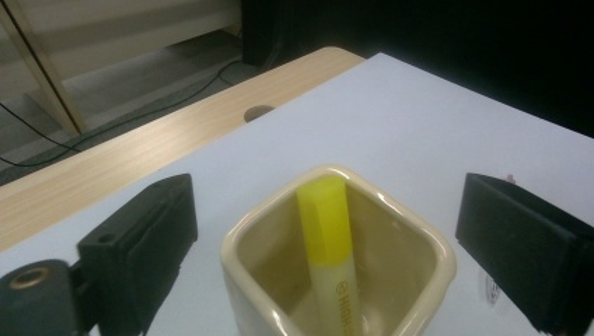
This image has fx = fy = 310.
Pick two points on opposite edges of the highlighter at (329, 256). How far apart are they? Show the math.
Physical span ~ 2.2 cm
Edges: (309, 259), (352, 254)
Apparent span = sqrt((352 - 309)**2 + (259 - 254)**2) = 43 px
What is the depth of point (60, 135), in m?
1.305
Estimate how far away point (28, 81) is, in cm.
109.4
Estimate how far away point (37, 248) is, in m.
0.233
